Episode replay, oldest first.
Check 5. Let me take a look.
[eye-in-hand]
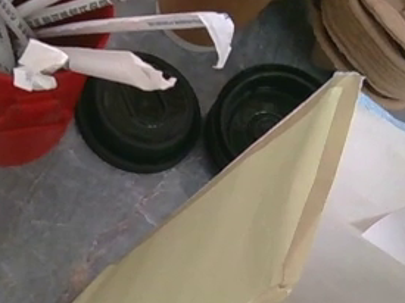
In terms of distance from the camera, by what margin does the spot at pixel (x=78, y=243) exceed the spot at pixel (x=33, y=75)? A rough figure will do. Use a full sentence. From the viewpoint, the spot at pixel (x=78, y=243) is farther than the spot at pixel (x=33, y=75) by approximately 7 in.
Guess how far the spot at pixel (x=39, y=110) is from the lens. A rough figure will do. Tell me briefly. The depth of the spot at pixel (x=39, y=110) is 11 in.
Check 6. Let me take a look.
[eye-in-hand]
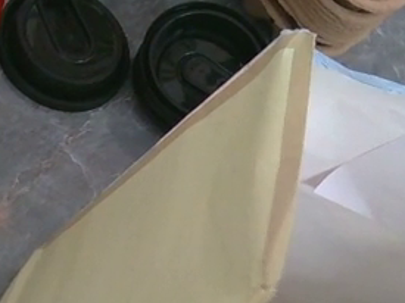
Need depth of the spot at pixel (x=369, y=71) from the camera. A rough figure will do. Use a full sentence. The camera sees the spot at pixel (x=369, y=71) at a depth of 21 in.
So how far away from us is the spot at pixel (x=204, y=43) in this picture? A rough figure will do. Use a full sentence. From where the picture was taken, the spot at pixel (x=204, y=43) is about 16 in away.
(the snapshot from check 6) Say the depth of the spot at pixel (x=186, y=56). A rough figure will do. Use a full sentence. The z-distance from the camera to the spot at pixel (x=186, y=56) is 16 in.
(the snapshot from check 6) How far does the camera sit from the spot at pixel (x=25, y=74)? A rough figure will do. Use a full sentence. The image puts the spot at pixel (x=25, y=74) at a depth of 14 in.
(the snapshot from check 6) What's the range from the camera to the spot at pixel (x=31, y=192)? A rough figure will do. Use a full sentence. From the lens, the spot at pixel (x=31, y=192) is about 14 in away.
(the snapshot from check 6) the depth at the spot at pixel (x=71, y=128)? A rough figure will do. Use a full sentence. The distance from the camera to the spot at pixel (x=71, y=128) is 15 in.
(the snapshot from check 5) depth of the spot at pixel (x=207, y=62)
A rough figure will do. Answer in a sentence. The camera's distance to the spot at pixel (x=207, y=62) comes out to 18 in.
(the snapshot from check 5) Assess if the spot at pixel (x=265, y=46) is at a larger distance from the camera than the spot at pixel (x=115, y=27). yes
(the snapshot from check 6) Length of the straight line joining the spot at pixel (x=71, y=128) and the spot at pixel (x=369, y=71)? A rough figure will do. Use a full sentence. Taking depth into account, the spot at pixel (x=71, y=128) and the spot at pixel (x=369, y=71) are 11 in apart.
